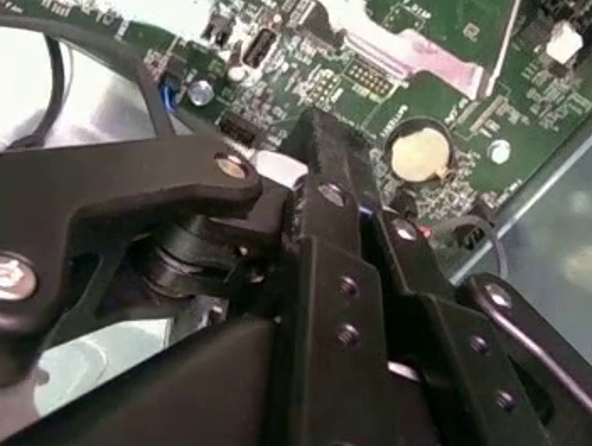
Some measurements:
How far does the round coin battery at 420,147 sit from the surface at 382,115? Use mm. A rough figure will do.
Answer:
17
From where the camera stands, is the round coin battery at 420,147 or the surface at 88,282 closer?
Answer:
surface at 88,282
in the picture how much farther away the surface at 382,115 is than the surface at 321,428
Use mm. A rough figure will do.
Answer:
153
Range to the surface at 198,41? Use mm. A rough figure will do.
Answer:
205
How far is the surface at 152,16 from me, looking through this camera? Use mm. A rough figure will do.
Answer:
201
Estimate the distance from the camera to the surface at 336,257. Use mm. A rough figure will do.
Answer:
100
